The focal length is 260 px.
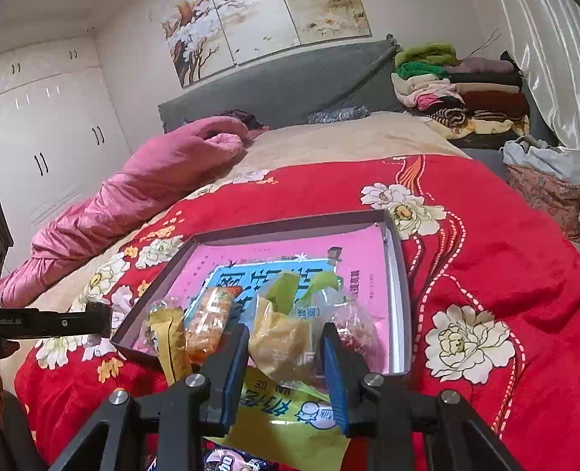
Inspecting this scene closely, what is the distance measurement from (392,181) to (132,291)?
50.2 cm

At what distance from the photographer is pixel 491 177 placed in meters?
0.38

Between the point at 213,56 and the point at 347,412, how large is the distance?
2665 mm

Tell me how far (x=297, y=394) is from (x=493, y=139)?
1.70 m

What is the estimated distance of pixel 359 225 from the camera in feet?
1.08

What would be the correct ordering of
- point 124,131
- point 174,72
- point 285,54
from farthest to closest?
point 124,131
point 174,72
point 285,54

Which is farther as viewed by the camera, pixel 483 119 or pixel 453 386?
pixel 483 119

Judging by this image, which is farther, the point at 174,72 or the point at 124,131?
the point at 124,131

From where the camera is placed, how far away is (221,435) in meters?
0.06

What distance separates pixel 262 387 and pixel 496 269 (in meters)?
0.25

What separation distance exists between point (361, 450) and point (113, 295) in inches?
16.18

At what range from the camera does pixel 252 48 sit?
73.24 inches

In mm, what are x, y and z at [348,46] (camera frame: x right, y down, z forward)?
(456, -1504, 1618)

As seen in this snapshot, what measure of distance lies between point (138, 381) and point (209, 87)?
240.1 centimetres

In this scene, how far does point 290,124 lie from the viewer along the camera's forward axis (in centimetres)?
192.8

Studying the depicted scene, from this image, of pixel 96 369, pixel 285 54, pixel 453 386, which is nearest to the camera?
pixel 453 386

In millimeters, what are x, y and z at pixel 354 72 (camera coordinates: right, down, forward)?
(490, -1263, 1665)

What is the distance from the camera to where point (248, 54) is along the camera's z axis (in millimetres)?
1897

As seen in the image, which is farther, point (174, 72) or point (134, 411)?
point (174, 72)

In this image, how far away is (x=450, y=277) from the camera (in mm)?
215

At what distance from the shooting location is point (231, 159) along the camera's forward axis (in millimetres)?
1094

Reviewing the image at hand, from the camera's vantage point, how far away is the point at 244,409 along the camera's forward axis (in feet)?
0.29

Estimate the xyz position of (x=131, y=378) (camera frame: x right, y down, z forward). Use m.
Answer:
(-0.168, 0.145, 0.205)
